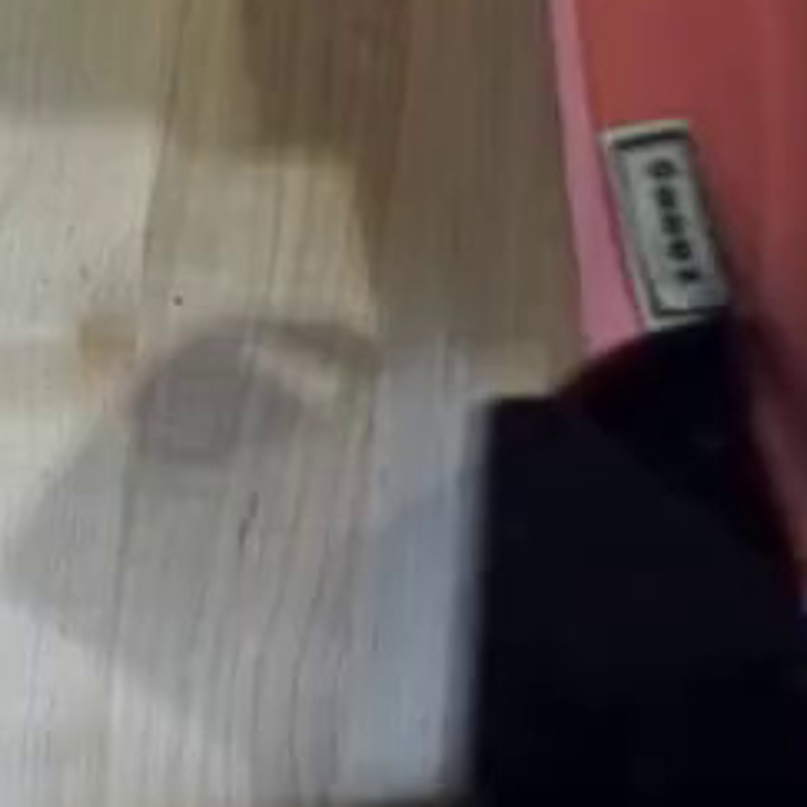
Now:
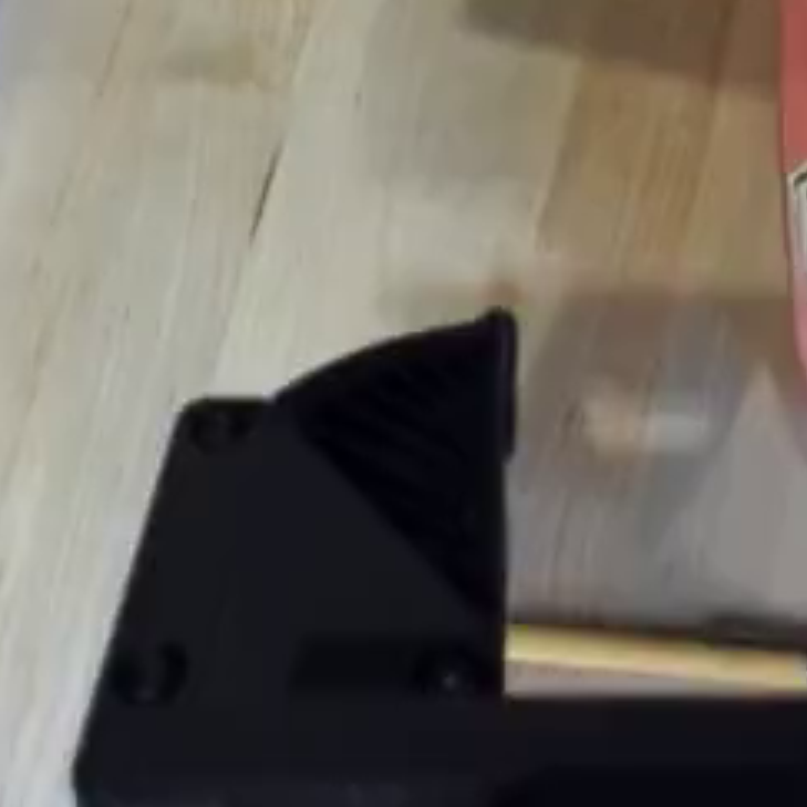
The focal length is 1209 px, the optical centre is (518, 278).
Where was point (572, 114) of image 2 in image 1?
[174, 32]
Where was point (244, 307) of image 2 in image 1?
out of view
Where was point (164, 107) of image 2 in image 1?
out of view
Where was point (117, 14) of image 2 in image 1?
out of view
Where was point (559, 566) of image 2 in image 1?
[257, 753]
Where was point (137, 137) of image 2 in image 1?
out of view
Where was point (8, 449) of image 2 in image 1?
out of view
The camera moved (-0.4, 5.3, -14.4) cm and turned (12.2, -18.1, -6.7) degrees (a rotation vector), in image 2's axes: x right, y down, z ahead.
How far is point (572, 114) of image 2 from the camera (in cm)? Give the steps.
Same point in image 1: (174, 32)
Lens distortion: small
Without the rotation = (174, 32) rotated by (-12.2, 18.1, 6.7) degrees = (583, 284)
Parallax in y = 284 - 114 = 170 px
Pixels from centre = 284 - 278 = 6 px
Depth = (focal length * move down - pixels from centre * move ahead) / parallax = (1209 * 5.3 - 6 * (-14.4)) / 170 = (6407.7 - (-86.4)) / 170 = 6494.1 / 170 = 38.2 cm
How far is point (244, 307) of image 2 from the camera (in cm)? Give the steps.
Same point in image 1: out of view, so can't triangulate
Estimated depth ≈ 38.8 cm
